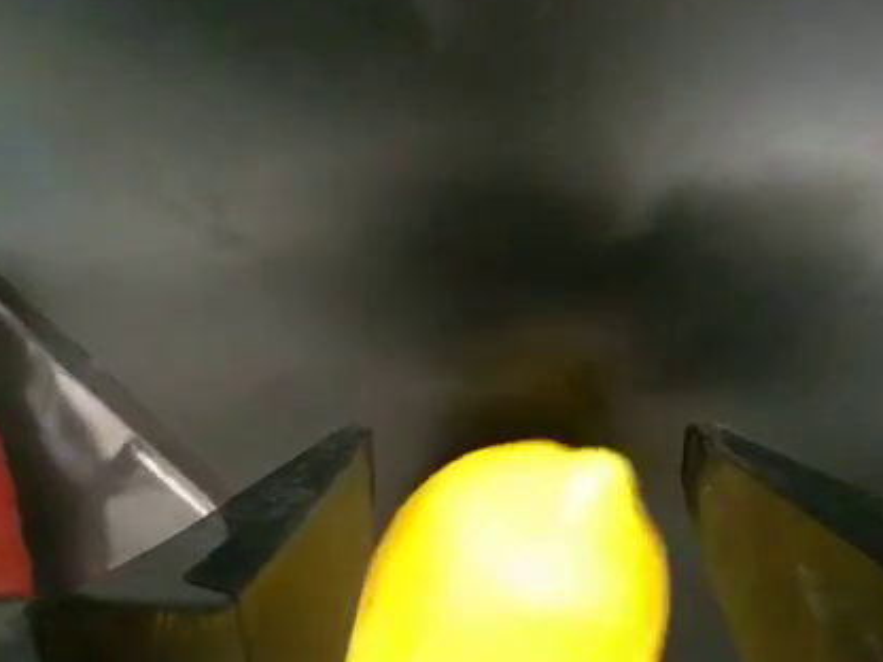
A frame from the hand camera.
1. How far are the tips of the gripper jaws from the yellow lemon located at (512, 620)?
0.025 m in a straight line.
